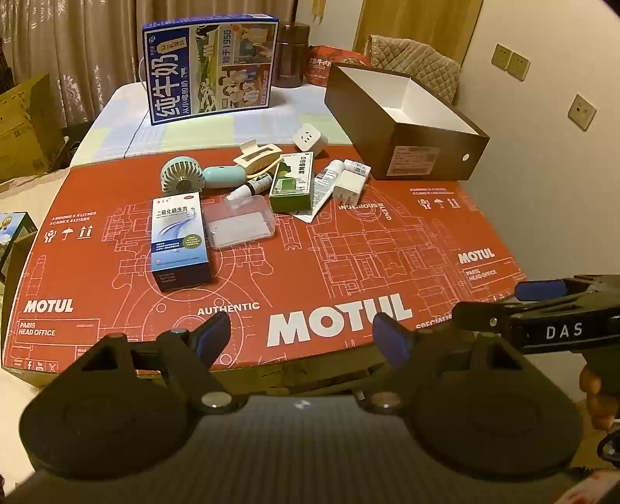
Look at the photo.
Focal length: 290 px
Between the blue medicine box at pixel (180, 240) and the green box at pixel (291, 184), which is at greater depth?
=> green box
Is the open shoebox at pixel (403, 128) at less than 32 centimetres from the camera? Return a boolean.
=> False
In this picture, how far from the camera is the milk carton box at pixel (211, 68) in centimeters?
=> 49.1
Estimate the camera's range to the white plug adapter at pixel (309, 138). In centimeters, please.
=> 49.2
Can you measure the red printed cardboard sheet at pixel (349, 248) to the open shoebox at pixel (403, 128) in centimeters?
=> 21.8
Camera-to-mint handheld fan at pixel (194, 178) range in centimeters?
=> 37.5
What's the range from the camera to the white charger at pixel (351, 186) in centimeters?
=> 43.0
Is the spot at (531, 119) farther from the camera than the red printed cardboard sheet at pixel (349, 248)? Return a boolean.
=> True
